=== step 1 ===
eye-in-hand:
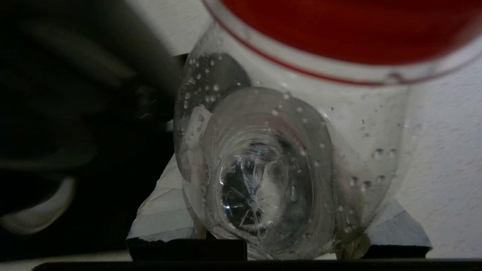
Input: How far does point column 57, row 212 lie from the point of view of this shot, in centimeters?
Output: approximately 29.0 cm
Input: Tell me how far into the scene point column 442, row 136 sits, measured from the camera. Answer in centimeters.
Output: approximately 26.3 cm
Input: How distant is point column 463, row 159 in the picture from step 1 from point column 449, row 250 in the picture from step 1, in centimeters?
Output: approximately 9.5 cm
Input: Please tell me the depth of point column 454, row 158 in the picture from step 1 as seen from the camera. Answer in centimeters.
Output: approximately 25.5 cm
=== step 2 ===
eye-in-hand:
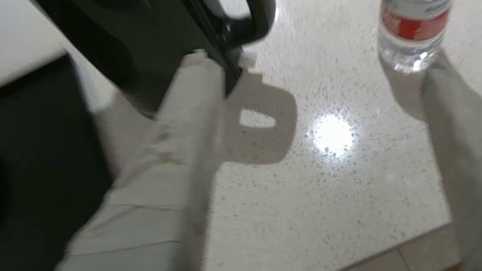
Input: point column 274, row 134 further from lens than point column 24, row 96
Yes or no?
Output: no
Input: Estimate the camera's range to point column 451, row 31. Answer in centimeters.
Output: approximately 43.6 cm
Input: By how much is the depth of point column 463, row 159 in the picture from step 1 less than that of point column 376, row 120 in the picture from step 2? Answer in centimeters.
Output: 16.5 cm
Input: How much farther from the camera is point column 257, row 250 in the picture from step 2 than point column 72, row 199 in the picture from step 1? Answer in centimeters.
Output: 11.2 cm
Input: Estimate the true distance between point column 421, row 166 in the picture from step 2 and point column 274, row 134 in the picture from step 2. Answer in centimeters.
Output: approximately 14.0 cm
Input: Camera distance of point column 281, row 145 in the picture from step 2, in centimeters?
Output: approximately 43.0 cm
